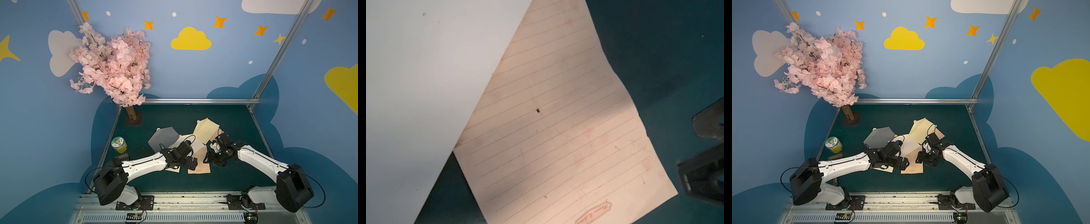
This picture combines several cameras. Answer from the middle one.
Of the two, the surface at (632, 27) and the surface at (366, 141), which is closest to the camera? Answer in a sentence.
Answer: Pretty sure it's the surface at (366, 141).
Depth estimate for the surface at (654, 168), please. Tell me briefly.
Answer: 8.2 in.
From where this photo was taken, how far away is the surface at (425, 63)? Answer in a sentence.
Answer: I'd say 5.7 in.
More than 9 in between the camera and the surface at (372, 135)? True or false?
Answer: False.
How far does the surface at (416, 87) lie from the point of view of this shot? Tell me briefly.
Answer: Maybe 5.6 in.
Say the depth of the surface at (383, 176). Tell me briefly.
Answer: Roughly 5.1 in from the viewpoint.
